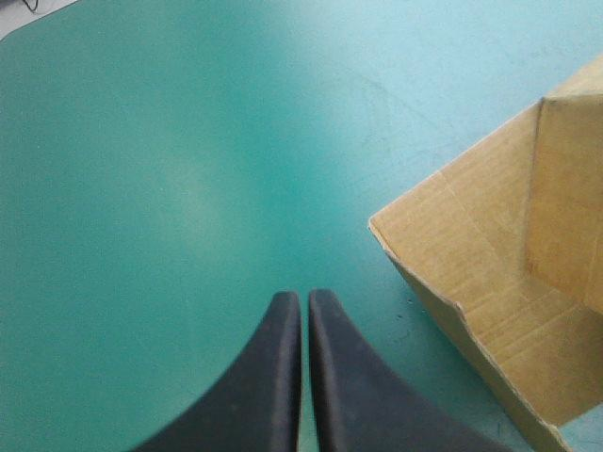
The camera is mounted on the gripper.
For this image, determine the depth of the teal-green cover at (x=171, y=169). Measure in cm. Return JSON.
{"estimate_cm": 41.9}
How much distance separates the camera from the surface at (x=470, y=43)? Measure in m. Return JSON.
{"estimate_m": 0.379}
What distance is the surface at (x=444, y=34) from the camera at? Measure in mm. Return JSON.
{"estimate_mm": 388}
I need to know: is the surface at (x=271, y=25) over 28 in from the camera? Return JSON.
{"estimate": false}
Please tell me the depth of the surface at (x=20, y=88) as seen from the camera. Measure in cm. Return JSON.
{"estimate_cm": 50.3}
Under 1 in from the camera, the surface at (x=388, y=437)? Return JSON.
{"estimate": false}
